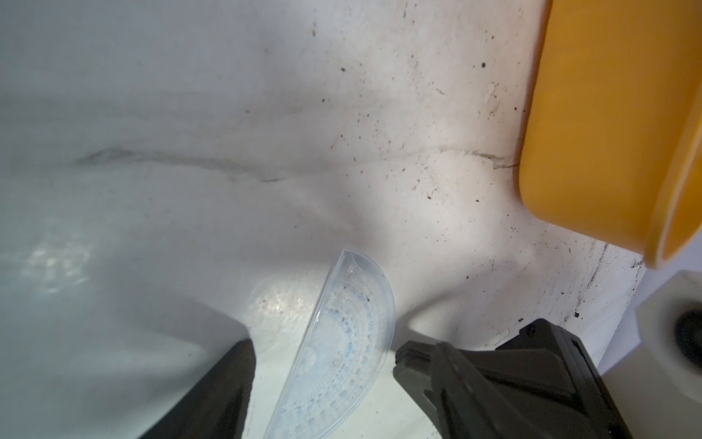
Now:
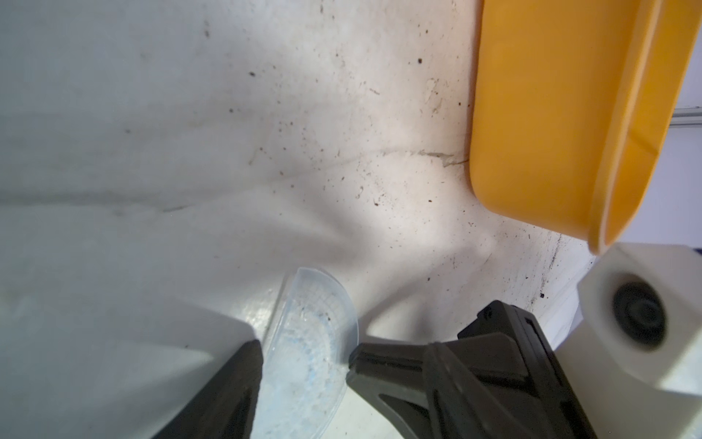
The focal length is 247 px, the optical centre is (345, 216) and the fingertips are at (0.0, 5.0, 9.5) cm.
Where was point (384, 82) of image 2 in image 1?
[449, 83]
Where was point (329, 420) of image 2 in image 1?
[364, 394]
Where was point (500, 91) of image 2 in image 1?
[557, 98]
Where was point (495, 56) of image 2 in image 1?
[555, 64]
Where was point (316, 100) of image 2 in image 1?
[390, 96]
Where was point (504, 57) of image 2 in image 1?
[563, 66]
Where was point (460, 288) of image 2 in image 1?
[496, 292]
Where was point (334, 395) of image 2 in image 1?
[370, 372]
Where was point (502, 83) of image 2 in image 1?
[559, 91]
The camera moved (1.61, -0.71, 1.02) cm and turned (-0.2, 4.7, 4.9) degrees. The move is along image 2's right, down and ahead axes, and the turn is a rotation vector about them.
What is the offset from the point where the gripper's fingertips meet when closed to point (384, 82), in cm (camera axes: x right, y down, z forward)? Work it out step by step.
Match in image 1: (449, 83)
Lens distortion: small
With the camera's turn undone = (449, 83) rotated by (0.2, -4.7, -4.9) degrees = (415, 78)
Disparity in x = 415 - 384 = 31 px
Pixels from centre = 415 - 345 = 70 px
Depth = (focal length * move right - pixels from centre * move ahead) / disparity = (247 * 1.61 - 70 * 1.02) / 31 = (397.67 - 71.4) / 31 = 326.27 / 31 = 10.5 cm
Right of the camera: about 1.7 cm
Down from the camera: about -5.3 cm
From the fingertips = (right, down, depth) - fingertips = (1.7, -5.3, 10.5) - (0.0, 5.0, 9.5) = (1.7, -10.3, 1.0) cm
Would closing now pinch that exact spot? no
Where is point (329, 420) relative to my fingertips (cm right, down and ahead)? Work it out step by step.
Match in image 1: (364, 394)
Lens distortion: small
With the camera's turn undone = (364, 394) rotated by (0.2, -4.7, -4.9) degrees = (359, 390)
Disparity in x = 359 - 329 = 30 px
Pixels from centre = 359 - 345 = 14 px
Depth = (focal length * move right - pixels from centre * move ahead) / disparity = (247 * 1.61 - 14 * 1.02) / 30 = (397.67 - 14.28) / 30 = 383.39 / 30 = 12.8 cm
Right of the camera: about -0.8 cm
Down from the camera: about 9.9 cm
From the fingertips = (right, down, depth) - fingertips = (-0.8, 9.9, 12.8) - (0.0, 5.0, 9.5) = (-0.8, 4.9, 3.3) cm
Would closing now pinch that exact spot? no
